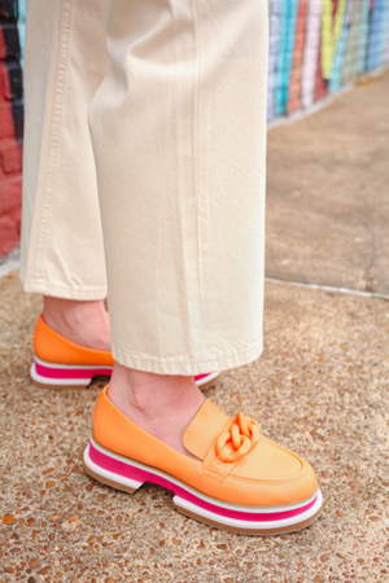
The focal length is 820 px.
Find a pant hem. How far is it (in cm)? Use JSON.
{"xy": [187, 363], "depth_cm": 82.9}
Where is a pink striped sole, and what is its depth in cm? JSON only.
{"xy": [186, 494], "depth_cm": 88.4}
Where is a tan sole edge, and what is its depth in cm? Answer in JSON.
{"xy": [208, 521], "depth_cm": 87.2}
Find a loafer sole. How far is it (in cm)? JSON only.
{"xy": [200, 500], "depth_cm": 87.5}
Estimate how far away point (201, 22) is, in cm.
76.0
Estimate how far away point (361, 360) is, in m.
1.19
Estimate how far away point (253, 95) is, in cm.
79.7
